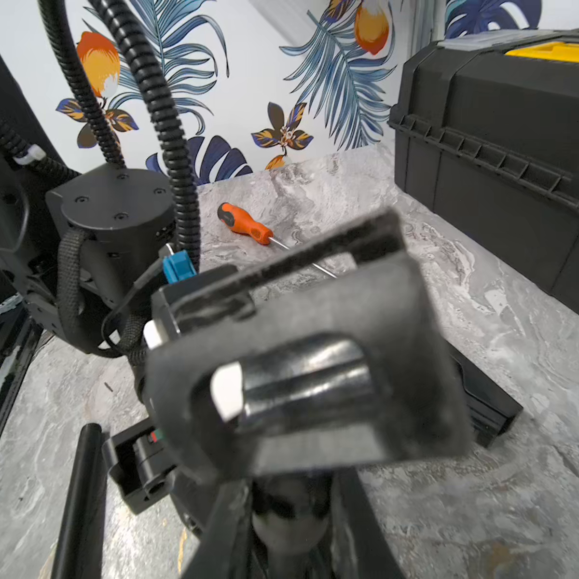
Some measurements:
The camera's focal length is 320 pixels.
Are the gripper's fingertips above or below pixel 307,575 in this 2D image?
In the 2D image, the gripper's fingertips are above pixel 307,575.

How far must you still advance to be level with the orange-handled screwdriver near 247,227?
Around 0.393 m to go.

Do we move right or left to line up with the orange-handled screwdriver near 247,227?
Should be left.

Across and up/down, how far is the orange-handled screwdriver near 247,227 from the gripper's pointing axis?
Go 0.072 m to the left and 0.054 m down.

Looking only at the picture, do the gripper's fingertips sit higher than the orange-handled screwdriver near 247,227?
No.

